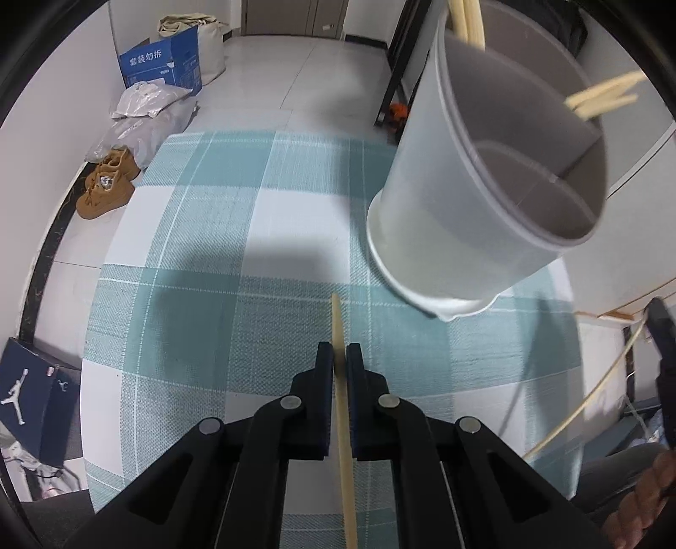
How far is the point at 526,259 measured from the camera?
0.091m

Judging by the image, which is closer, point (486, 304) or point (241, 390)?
point (241, 390)

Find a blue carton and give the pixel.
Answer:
[160, 68]

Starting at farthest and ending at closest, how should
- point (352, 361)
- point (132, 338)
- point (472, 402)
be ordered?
point (472, 402), point (132, 338), point (352, 361)

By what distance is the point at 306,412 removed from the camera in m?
0.075

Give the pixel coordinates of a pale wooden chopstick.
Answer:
[337,321]

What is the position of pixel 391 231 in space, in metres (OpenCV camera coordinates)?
(0.031, -0.033, 0.146)

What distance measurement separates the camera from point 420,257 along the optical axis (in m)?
0.132

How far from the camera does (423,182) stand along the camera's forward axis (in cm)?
10.2

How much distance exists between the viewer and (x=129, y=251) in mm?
147

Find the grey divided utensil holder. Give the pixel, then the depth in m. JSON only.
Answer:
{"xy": [486, 203], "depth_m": 0.078}

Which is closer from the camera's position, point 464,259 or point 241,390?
point 464,259

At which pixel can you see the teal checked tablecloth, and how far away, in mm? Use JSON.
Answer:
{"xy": [236, 237], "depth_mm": 168}

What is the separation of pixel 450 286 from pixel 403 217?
46mm

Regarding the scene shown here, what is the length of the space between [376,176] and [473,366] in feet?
0.568

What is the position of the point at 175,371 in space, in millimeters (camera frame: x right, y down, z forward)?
(-97, 50, 128)

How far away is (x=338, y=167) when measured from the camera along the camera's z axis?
20.8 centimetres

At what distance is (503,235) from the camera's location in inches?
3.31

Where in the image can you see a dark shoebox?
[34,397]

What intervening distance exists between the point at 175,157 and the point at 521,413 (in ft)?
1.225

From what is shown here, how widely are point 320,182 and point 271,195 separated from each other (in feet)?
0.134

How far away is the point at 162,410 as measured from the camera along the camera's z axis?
11.7 centimetres
